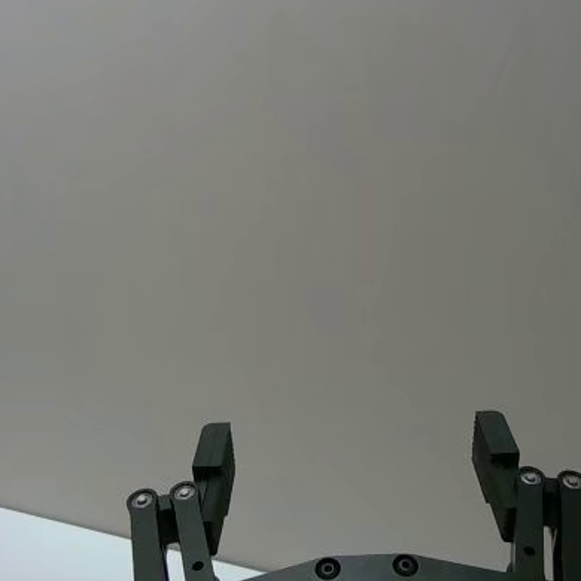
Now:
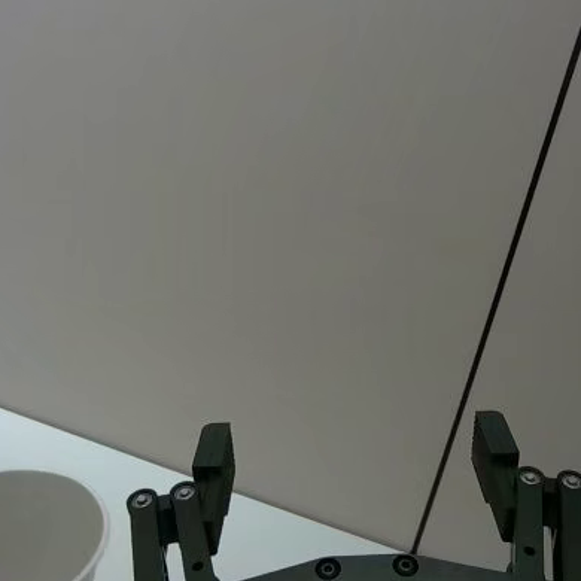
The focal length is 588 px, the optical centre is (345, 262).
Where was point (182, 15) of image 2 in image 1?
[345, 126]
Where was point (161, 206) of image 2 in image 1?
[351, 328]
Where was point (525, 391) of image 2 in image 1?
out of view
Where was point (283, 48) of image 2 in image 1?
[459, 133]
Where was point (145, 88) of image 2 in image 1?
[316, 208]
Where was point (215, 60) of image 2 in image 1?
[386, 163]
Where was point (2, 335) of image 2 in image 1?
hidden
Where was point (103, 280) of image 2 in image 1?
[298, 420]
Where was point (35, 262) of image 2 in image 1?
[225, 412]
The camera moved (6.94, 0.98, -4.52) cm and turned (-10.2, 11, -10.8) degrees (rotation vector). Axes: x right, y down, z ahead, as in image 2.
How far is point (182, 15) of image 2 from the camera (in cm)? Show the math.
In image 1: (345, 126)
Lens distortion: small
Corrected for the turn = (345, 126) rotated by (10.2, -11, 10.8) degrees = (266, -1)
Disparity in x = 266 - 182 = 84 px
Pixels from centre = 266 - 345 = -79 px
Depth = (focal length × move right - pixels from centre × move ahead) / disparity = (588 × 6.94 - (-79) × (-4.52)) / 84 = (4080.72 - 357.08) / 84 = 3723.64 / 84 = 44.3 cm
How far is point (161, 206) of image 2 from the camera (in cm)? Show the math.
In image 1: (351, 328)
Lens distortion: small
Corrected for the turn = (351, 328) rotated by (10.2, -11, 10.8) degrees = (235, 213)
Disparity in x = 235 - 161 = 74 px
Pixels from centre = 235 - 345 = -110 px
Depth = (focal length × move right - pixels from centre × move ahead) / disparity = (588 × 6.94 - (-110) × (-4.52)) / 74 = (4080.72 - 497.2) / 74 = 3583.52 / 74 = 48.4 cm
